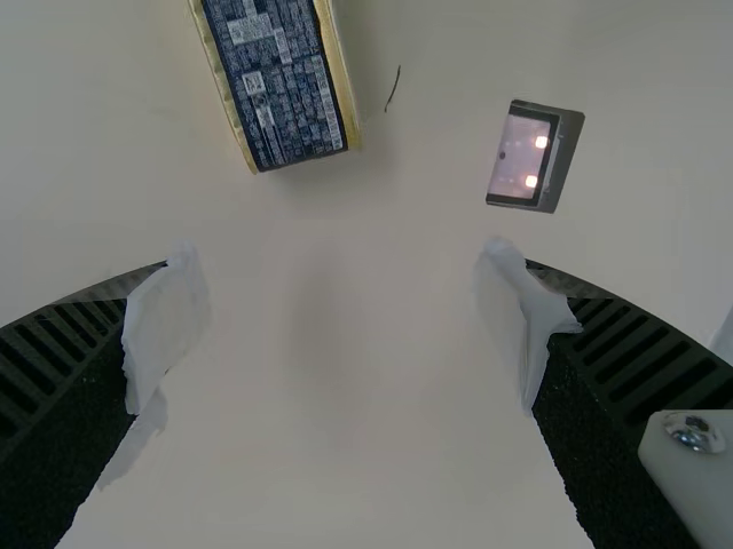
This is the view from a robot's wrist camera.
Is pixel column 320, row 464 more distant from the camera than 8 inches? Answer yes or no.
Yes.

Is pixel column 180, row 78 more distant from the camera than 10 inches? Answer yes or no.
No.

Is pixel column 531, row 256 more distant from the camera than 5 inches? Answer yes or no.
Yes.

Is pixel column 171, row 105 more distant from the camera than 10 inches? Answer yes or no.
No.

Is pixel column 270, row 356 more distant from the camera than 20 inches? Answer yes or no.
No.

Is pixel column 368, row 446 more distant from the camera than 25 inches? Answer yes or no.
No.

